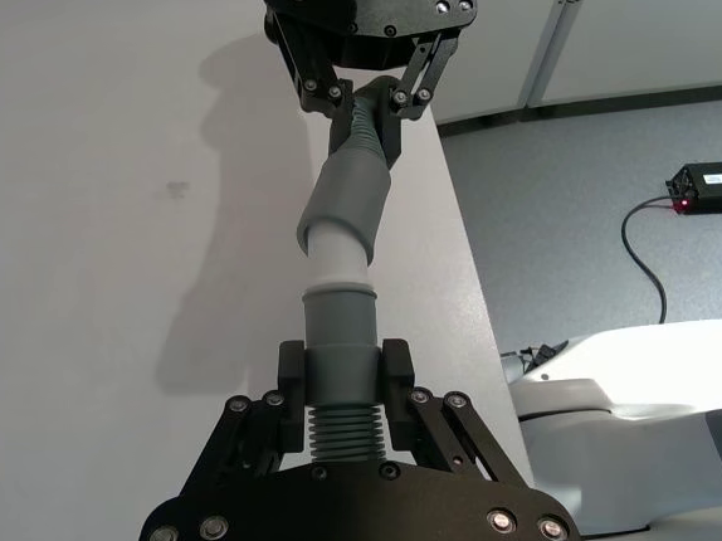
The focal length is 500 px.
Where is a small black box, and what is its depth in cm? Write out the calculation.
Location: (703, 185)
Edges: (696, 164), (699, 214)
Size in the image = sqrt((699 - 696)^2 + (214 - 164)^2) = 50 px
Real size: about 10.9 cm
Depth = focal length * real size / size in the image = 500 * 10.9 / 50 = 109.0 cm
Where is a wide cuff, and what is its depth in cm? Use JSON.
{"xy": [347, 198], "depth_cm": 18.4}
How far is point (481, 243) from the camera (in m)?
1.024
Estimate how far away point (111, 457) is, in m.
0.244
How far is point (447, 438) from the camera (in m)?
0.141
